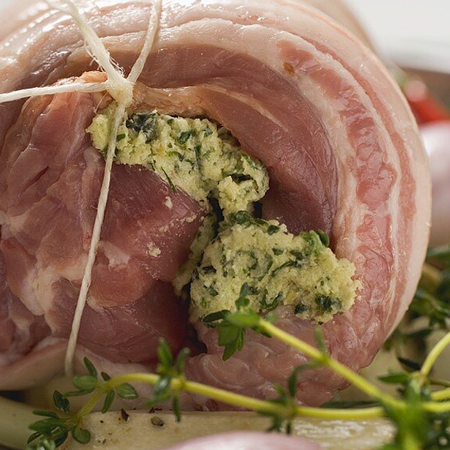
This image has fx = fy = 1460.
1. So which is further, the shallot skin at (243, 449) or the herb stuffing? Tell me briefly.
The herb stuffing.
